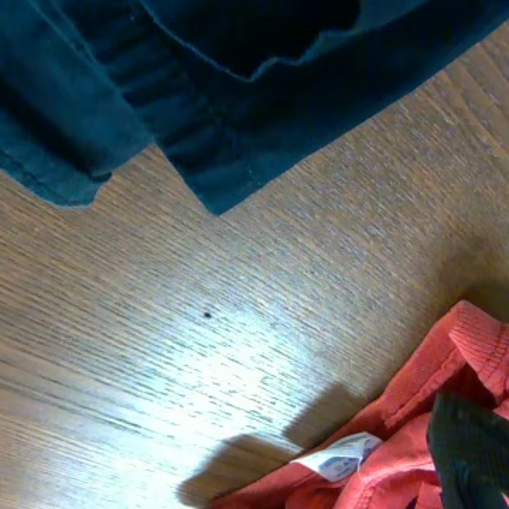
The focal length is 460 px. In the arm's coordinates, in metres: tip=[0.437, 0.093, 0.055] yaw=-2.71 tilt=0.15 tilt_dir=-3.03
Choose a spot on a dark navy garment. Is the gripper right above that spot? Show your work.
Dark navy garment: pixel (65, 82)
Where the gripper would land: (179, 264)
Error right in the image ≈ -0.024 m
Error up in the image ≈ 0.062 m
Image right, in the arm's axes = (cos(yaw), sin(yaw)) = (cos(-2.71), sin(-2.71)) = (-0.908, -0.418)
Image up, in the arm's axes = (-sin(yaw), cos(yaw)) = (0.418, -0.908)
Move = error right * image right + error up * image up = -0.024 * (-0.908, -0.418) + 0.062 * (0.418, -0.908) = (0.048, -0.046) m
Goal = tip + move = (0.437, 0.093) + (0.048, -0.046) = (0.485, 0.047) m
Length of the move = sqrt(0.048^2 + (-0.046)^2) = 0.066 m
Lined up (within 0.02 m)? 0.066 >= 0.02, so no
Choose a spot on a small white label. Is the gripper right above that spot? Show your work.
Small white label: pixel (332, 461)
Where the gripper would land: (179, 264)
Error right in the image ≈ 0.066 m
Error up in the image ≈ -0.102 m
Image right, in the arm's axes = (cos(yaw), sin(yaw)) = (cos(-2.71), sin(-2.71)) = (-0.908, -0.418)
Image up, in the arm's axes = (-sin(yaw), cos(yaw)) = (0.418, -0.908)
Move = error right * image right + error up * image up = 0.066 * (-0.908, -0.418) + (-0.102) * (0.418, -0.908) = (-0.103, 0.065) m
Goal = tip + move = (0.437, 0.093) + (-0.103, 0.065) = (0.334, 0.158) m
Length of the move = sqrt((-0.103)^2 + 0.065^2) = 0.122 m
Lined up (within 0.02 m)? 0.122 >= 0.02, so no
